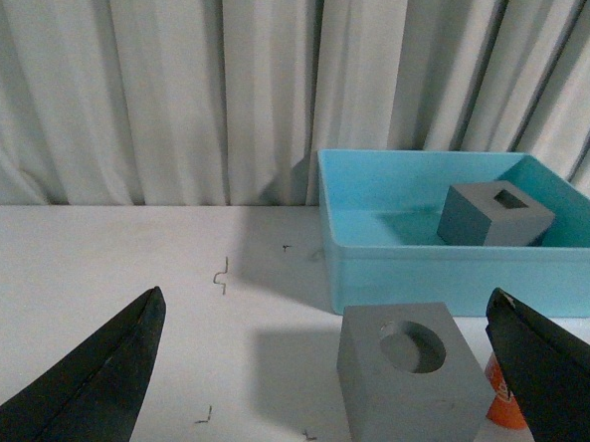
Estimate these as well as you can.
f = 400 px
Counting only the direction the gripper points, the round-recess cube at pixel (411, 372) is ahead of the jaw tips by 12 centimetres.
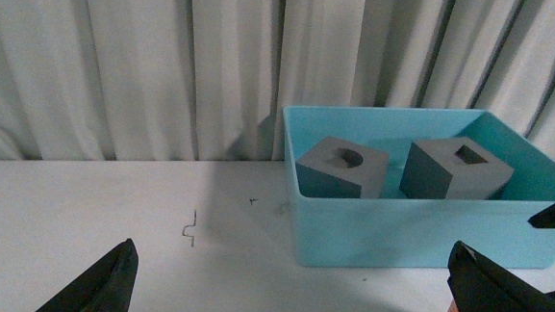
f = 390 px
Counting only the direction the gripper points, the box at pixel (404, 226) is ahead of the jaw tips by 24 centimetres.
